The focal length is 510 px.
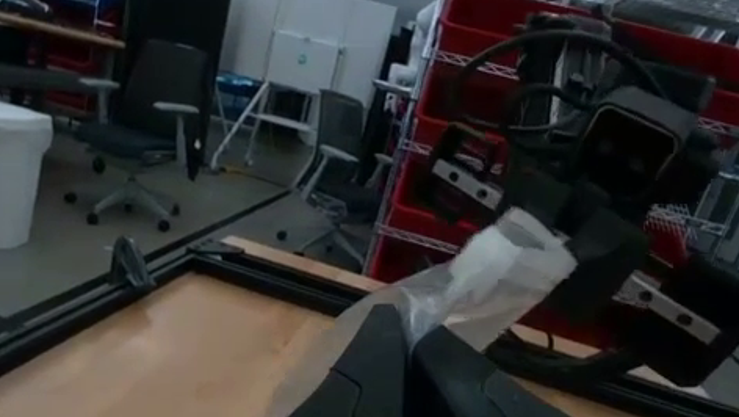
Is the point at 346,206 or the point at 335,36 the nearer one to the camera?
the point at 346,206

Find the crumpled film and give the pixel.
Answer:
(483, 281)

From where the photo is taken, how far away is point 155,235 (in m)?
2.890

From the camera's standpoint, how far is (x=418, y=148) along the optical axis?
1957 millimetres

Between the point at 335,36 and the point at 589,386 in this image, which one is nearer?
the point at 589,386

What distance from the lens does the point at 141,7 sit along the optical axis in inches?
157.80

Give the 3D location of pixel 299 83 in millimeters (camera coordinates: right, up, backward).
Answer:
(-674, 1192, -4933)

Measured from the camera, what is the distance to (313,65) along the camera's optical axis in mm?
4894

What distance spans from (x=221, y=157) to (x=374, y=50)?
1.766 meters

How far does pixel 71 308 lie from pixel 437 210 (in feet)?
1.176

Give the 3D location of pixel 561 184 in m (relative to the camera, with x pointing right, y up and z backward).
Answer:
(0.105, 0.013, -0.284)

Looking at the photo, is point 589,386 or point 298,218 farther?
point 298,218

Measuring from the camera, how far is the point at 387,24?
4.796 meters

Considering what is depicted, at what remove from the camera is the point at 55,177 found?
3405mm

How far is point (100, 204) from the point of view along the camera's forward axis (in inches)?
115.03

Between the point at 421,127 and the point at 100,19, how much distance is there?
3629 millimetres

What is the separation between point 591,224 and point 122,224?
3.083m

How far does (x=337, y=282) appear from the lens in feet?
2.284
